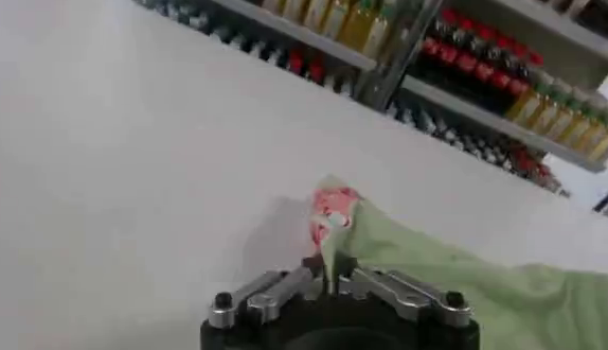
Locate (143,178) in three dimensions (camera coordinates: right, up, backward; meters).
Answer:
(-0.118, -0.003, -0.256)

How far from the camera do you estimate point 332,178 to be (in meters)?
0.356

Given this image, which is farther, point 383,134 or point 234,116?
point 383,134

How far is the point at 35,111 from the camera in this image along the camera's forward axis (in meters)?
0.264

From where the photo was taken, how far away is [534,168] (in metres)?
1.412

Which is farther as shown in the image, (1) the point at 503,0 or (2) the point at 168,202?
(1) the point at 503,0

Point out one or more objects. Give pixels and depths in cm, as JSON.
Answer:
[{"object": "green cloth", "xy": [518, 305], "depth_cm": 29.6}]

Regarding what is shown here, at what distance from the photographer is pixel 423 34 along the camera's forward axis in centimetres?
106.7

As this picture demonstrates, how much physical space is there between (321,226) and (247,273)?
0.082 m

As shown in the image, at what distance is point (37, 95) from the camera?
0.279 m

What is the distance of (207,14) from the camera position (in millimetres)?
1334

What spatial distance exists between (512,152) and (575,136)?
0.227 m

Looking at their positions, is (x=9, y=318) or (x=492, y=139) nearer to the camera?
(x=9, y=318)

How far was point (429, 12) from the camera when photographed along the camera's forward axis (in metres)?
1.037

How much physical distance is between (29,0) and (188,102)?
0.770 feet

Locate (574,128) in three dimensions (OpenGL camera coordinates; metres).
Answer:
(1.007, 0.171, -1.282)

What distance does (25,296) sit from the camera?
169mm

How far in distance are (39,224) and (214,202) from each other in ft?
0.351
